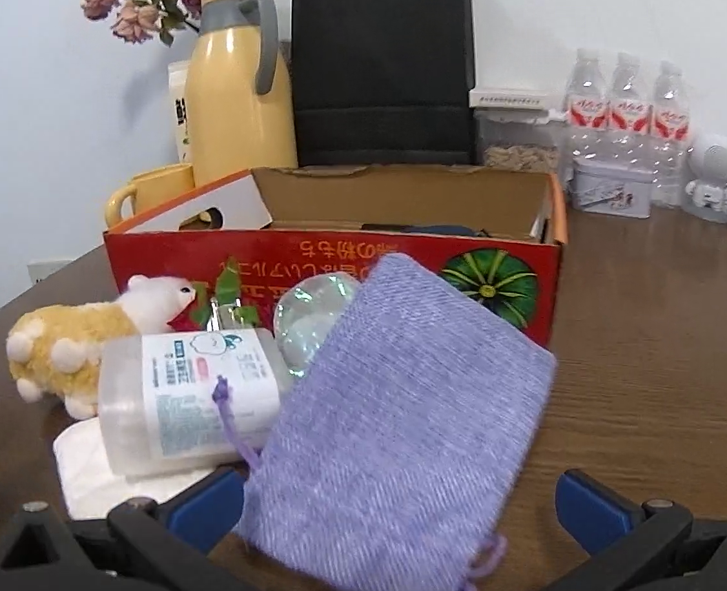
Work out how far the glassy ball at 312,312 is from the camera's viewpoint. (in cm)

21.8 cm from the camera.

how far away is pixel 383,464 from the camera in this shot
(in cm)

I'd estimate 15.8 cm.

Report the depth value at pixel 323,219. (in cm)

Around 52.4 cm.

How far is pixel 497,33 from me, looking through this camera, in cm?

The depth is 63.1 cm.

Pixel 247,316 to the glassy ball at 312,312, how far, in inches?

Estimated: 2.6 in.

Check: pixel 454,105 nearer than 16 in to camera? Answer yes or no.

No.

